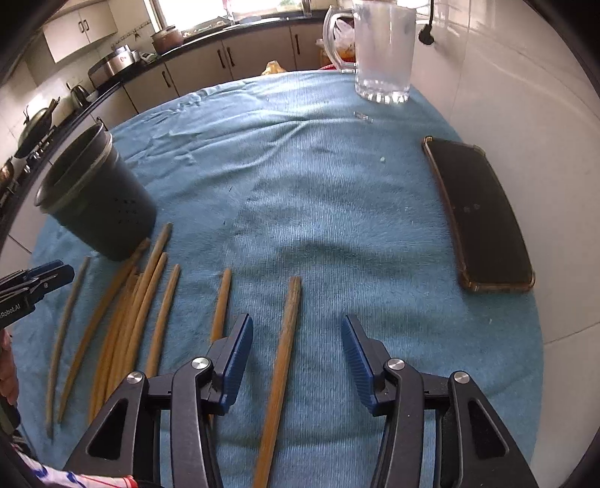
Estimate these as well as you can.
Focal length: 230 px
The camera is separated from pixel (454,153) by 168 millimeters.
The vector from pixel (137,317) to pixel (306,352) has a length of 124 millimeters.
Relative to pixel (242,336), pixel (306,352) is further back by 20 millimeters.
In the depth comparison of pixel (137,317) and pixel (202,422), the closer one is pixel (202,422).
The direct distance between pixel (116,266) and pixel (357,245) works out to 205 millimeters.
From the viewpoint of this photo, pixel (116,266) is 163 millimeters away.
Pixel (357,245) appears at a camera distance of 146 millimeters.
